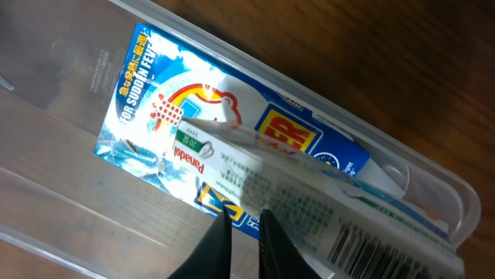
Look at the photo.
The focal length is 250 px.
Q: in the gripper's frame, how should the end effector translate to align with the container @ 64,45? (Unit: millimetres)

left: 138 mm, up: 57 mm

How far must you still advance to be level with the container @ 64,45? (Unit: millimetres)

128 mm

